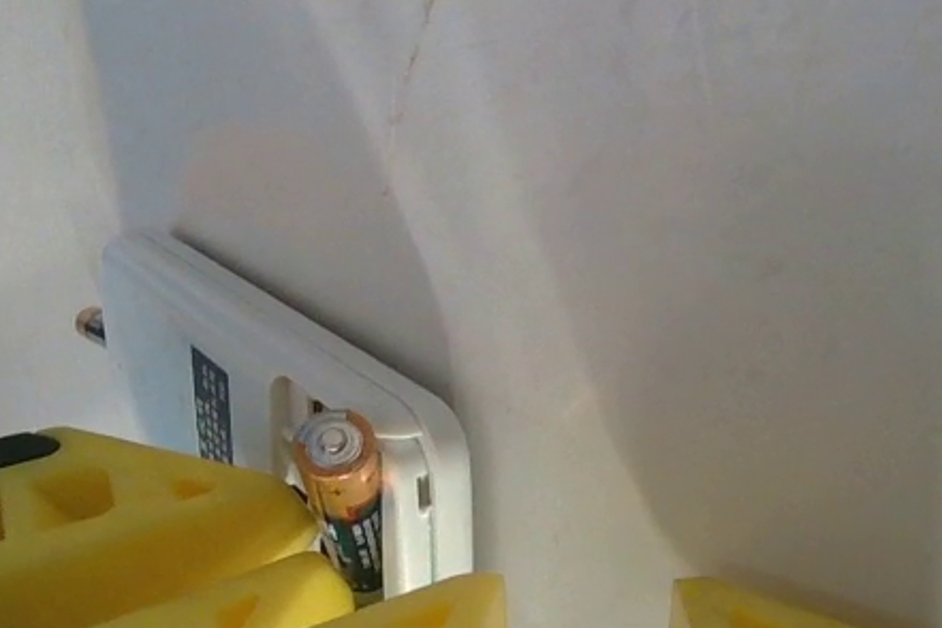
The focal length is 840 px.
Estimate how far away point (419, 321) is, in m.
0.13
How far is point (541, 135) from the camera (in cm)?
10.1
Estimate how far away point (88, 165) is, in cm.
24.7
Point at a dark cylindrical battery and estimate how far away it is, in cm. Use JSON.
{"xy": [336, 451], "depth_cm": 11.0}
